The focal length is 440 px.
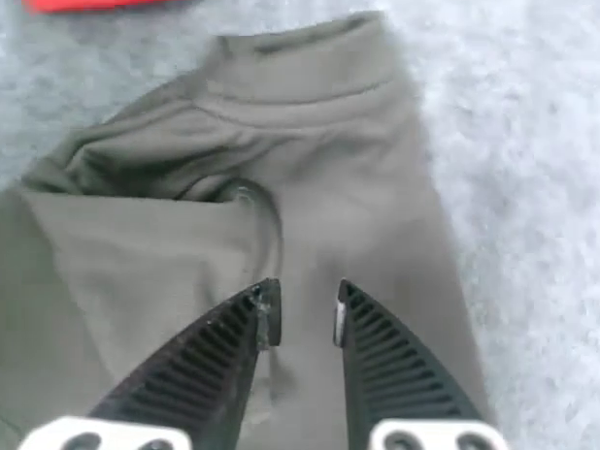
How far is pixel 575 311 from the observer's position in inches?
7.75

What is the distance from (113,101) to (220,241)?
61 mm

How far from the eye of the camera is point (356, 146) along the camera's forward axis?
6.34 inches

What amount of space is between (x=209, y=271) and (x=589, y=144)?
0.525 feet

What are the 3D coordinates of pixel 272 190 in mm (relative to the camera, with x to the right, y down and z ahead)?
(-10, -13, 162)

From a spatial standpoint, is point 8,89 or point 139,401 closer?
point 139,401

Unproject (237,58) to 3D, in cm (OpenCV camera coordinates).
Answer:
(-2.2, -5.8, 15.3)

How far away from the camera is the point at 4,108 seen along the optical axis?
0.149 metres

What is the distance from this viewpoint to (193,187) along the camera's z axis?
0.159 metres

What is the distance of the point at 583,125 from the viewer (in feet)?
0.567

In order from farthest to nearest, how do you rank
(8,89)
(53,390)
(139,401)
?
1. (53,390)
2. (8,89)
3. (139,401)

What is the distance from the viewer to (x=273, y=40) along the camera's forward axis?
153mm

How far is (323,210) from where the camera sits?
0.540 feet

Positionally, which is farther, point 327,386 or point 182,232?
point 327,386

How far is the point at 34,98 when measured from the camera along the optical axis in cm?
14.9

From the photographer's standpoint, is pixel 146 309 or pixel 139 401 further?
pixel 146 309

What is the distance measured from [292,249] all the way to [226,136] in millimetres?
49

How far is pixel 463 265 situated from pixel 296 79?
0.103 m

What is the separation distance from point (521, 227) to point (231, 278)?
12.2cm

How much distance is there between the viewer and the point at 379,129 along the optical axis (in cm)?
16.4

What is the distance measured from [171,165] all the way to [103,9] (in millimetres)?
54

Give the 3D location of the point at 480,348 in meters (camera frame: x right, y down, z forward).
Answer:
(0.081, 0.056, 0.197)

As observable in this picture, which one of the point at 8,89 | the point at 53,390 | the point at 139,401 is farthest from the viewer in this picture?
the point at 53,390
